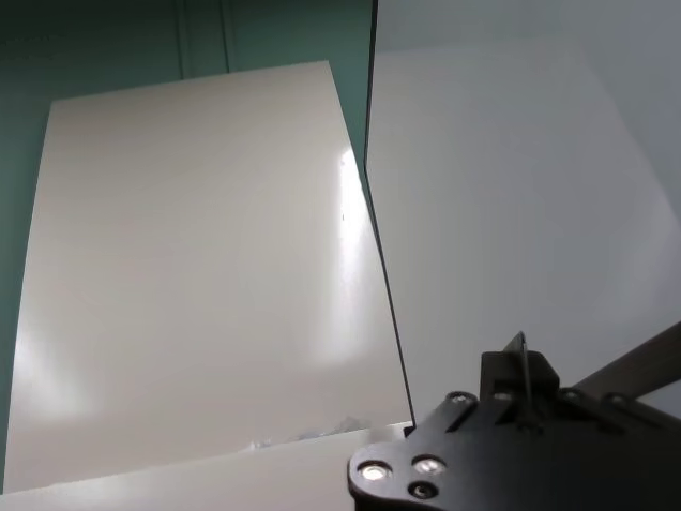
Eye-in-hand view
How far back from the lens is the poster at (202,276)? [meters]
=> 1.489
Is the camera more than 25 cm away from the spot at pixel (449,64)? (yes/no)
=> Yes.
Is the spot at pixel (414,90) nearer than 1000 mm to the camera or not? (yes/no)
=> Yes.
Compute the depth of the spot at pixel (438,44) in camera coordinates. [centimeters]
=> 44.8
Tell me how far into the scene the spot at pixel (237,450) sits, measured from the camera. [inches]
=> 49.2
